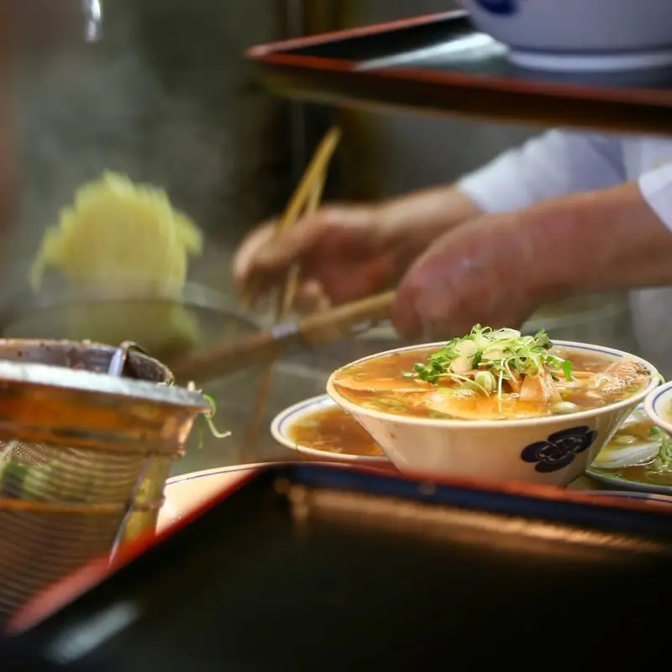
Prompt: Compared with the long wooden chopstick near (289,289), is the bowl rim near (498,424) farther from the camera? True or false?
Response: False.

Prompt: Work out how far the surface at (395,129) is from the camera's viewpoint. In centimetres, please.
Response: Around 145.9 centimetres.

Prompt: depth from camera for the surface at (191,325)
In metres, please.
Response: That's 1.332 metres.

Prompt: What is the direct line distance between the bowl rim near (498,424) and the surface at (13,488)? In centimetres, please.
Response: Looks like 31.0 centimetres.

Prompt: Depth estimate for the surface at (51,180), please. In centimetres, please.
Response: I'd say 153.1 centimetres.

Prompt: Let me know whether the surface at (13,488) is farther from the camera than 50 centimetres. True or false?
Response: True.

